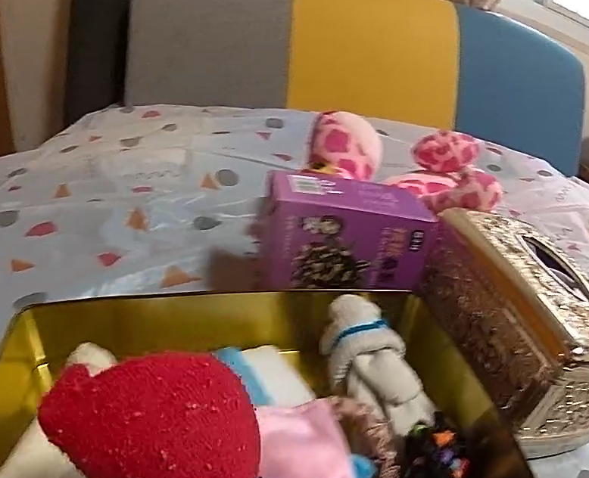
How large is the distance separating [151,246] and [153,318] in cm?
15.9

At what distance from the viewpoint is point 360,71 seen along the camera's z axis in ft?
3.311

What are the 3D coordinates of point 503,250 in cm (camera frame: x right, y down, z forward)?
(14.6, 0.0, 30.2)

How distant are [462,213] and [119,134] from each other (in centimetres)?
60.7

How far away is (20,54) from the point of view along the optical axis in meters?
1.230

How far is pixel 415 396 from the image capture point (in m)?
0.264

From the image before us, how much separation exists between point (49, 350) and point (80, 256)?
0.153m

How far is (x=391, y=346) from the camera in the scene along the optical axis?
0.936 ft

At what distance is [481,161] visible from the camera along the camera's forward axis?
2.826 ft

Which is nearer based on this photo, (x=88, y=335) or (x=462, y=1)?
(x=88, y=335)

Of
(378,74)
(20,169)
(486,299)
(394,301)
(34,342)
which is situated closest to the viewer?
(34,342)

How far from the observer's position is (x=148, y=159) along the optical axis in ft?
2.042

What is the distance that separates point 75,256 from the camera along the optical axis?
41.1cm

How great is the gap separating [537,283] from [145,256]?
0.329 metres

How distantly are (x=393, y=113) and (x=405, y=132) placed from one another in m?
0.146

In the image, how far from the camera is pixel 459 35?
3.264 feet

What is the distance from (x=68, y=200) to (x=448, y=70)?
88.0 centimetres

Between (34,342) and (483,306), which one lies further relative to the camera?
(483,306)

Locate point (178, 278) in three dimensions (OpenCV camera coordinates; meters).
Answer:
(-0.100, 0.034, 0.392)

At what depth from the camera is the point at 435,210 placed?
39.5 centimetres

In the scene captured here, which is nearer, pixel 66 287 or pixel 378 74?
pixel 66 287

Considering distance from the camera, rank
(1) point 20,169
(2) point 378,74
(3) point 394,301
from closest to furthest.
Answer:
1. (3) point 394,301
2. (1) point 20,169
3. (2) point 378,74

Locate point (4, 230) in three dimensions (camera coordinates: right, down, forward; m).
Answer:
(-0.314, -0.023, 0.445)
